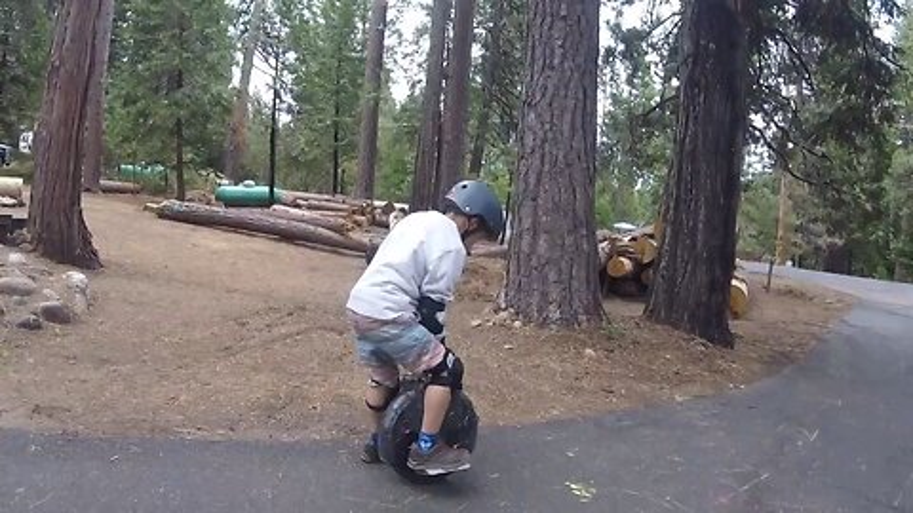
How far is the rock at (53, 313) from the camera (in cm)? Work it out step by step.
Edge pixels: (37, 310), (73, 313)
True size ≈ 29.7 cm
Apparent size = √((73 − 37)² + (313 − 310)²) = 36 px
Focal length ≈ 930 px
Depth = focal length × true size / apparent size = 930 × 29.7 / 36 = 767.2 cm
